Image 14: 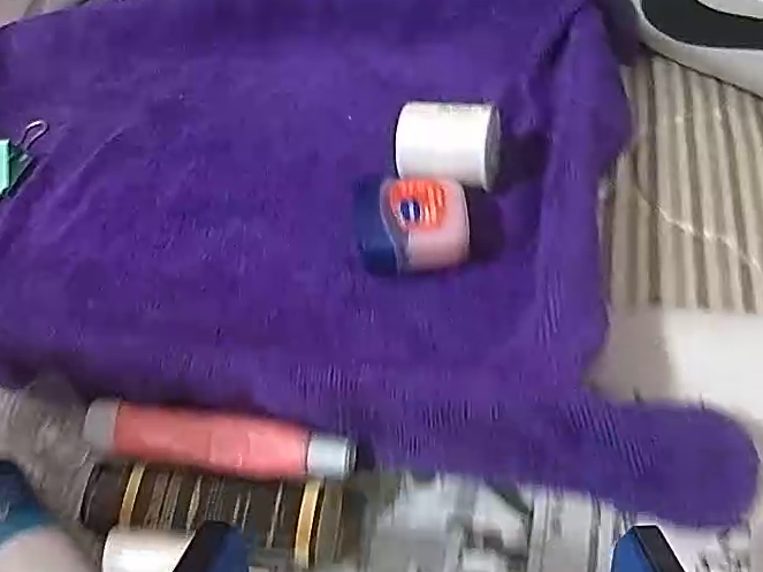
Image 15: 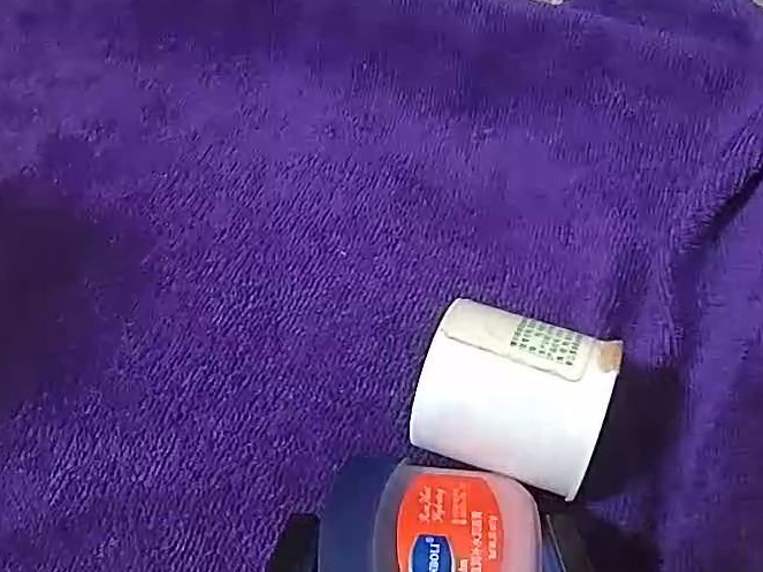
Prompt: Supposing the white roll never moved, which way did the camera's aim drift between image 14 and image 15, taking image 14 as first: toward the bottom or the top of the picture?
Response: the top

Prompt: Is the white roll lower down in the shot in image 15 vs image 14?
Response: yes

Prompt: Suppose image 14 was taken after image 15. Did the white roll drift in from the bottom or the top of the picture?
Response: the bottom

